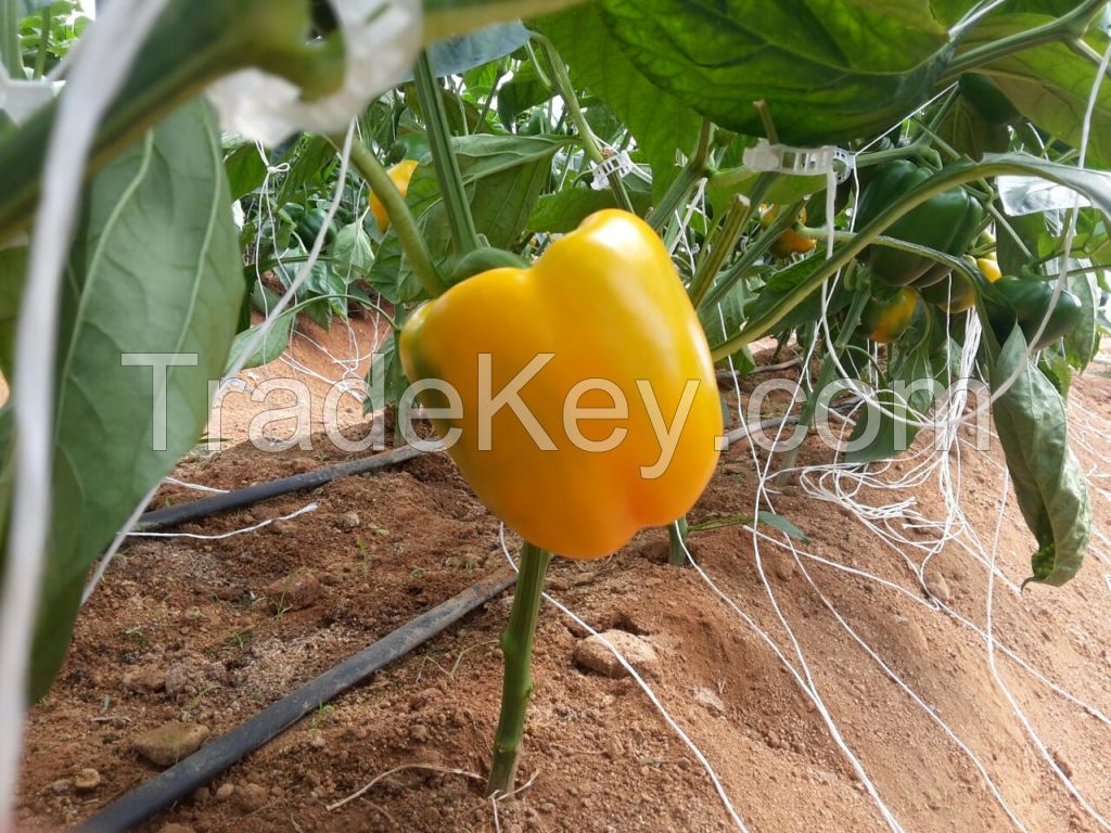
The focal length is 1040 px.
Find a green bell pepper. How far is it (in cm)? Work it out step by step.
Position in the image: (917, 226)
Edge pixels: (893, 161), (936, 282)
Size in pixels = √((936 − 893)² + (282 − 161)²) = 128 px
Physical size ≈ 6.4 cm
Distance = focal length × physical size ÷ size in pixels = 1040 × 6.4 ÷ 128 = 52.0 cm
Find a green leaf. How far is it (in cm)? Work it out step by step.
Position in the image: (120, 314)
Edge pixels: (36, 695), (200, 100)
Size in pixels = √((200 − 36)² + (695 − 100)²) = 617 px
Physical size ≈ 12.7 cm
Distance = focal length × physical size ÷ size in pixels = 1040 × 12.7 ÷ 617 = 21.4 cm
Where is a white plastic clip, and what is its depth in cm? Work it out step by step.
Position in the image: (800, 159)
Edge pixels: (743, 155), (855, 165)
Size in pixels = √((855 − 743)² + (165 − 155)²) = 112 px
Physical size ≈ 3.4 cm
Distance = focal length × physical size ÷ size in pixels = 1040 × 3.4 ÷ 112 = 31.6 cm
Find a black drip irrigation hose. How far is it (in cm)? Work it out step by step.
Position in the image: (271, 490)
Edge pixels: (136, 525), (422, 452)
Size in pixels = √((422 − 136)² + (525 − 452)²) = 295 px
Physical size ≈ 17.6 cm
Distance = focal length × physical size ÷ size in pixels = 1040 × 17.6 ÷ 295 = 62.0 cm
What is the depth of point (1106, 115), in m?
0.346
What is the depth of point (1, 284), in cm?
24.4
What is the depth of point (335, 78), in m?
0.175
